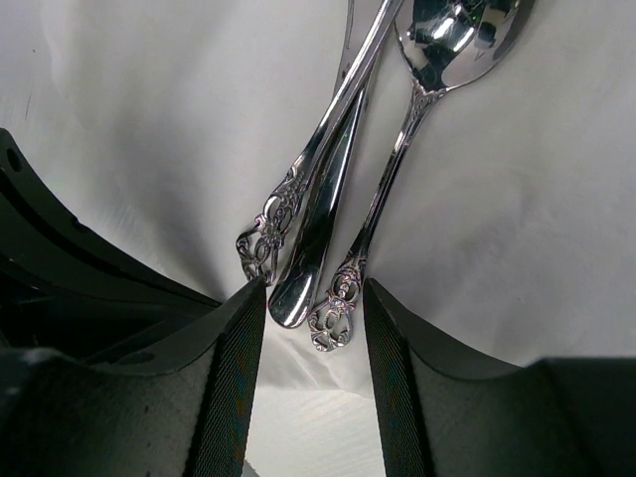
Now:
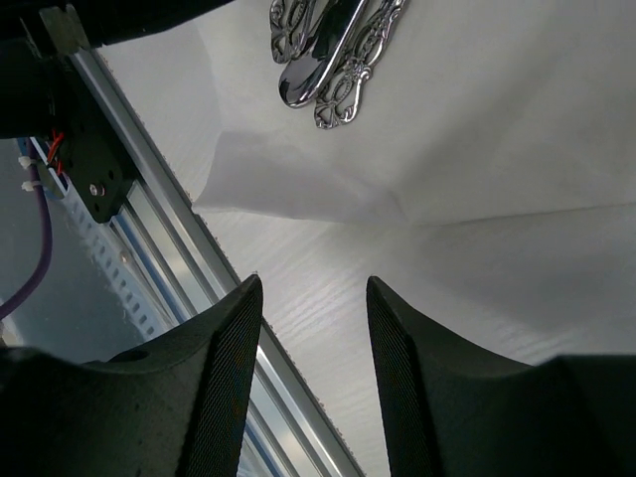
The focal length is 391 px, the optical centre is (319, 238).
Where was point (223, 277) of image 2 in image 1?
hidden
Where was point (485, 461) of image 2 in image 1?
on the gripper
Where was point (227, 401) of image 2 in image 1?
on the gripper
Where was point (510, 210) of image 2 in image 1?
hidden
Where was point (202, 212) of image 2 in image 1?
hidden
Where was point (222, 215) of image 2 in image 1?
hidden
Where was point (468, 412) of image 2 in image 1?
on the gripper
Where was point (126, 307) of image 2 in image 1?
hidden
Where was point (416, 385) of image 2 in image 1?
on the gripper
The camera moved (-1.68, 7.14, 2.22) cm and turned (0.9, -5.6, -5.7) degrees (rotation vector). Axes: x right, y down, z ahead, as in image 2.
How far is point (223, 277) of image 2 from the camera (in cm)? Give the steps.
In image 1: hidden, so can't triangulate
Depth by eye ≈ 23.3 cm
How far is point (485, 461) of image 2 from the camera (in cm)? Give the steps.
In image 1: it moves with the camera, so can't triangulate
Depth by eye ≈ 5.0 cm
